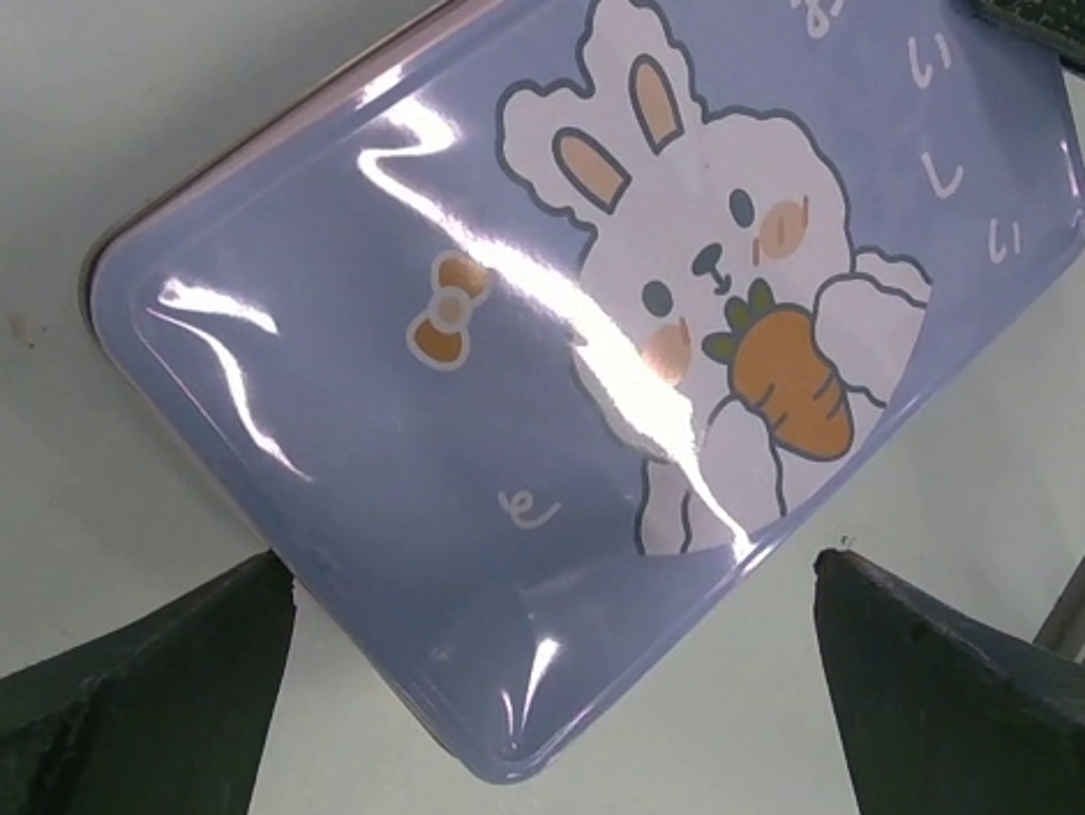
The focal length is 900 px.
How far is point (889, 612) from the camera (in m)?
0.112
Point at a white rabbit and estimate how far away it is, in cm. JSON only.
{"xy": [732, 285], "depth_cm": 16.5}
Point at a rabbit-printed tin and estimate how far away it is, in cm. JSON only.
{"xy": [555, 308], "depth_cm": 15.0}
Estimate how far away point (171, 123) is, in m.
0.165
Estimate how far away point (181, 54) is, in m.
0.164
